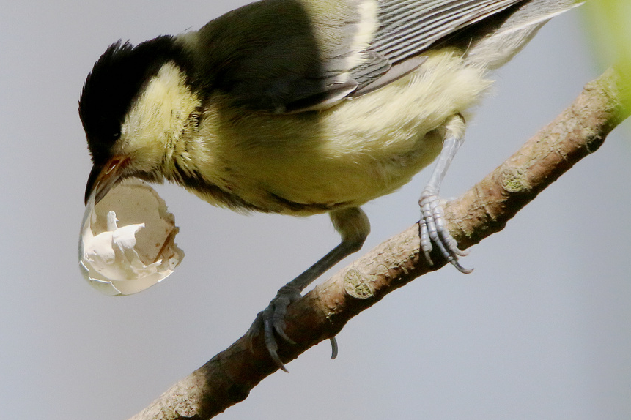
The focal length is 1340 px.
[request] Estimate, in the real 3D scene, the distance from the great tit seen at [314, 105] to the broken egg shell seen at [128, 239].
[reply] 5.4 cm
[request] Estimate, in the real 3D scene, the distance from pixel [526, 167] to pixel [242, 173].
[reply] 9.5 cm
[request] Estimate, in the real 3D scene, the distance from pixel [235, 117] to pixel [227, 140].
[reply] 0.6 cm
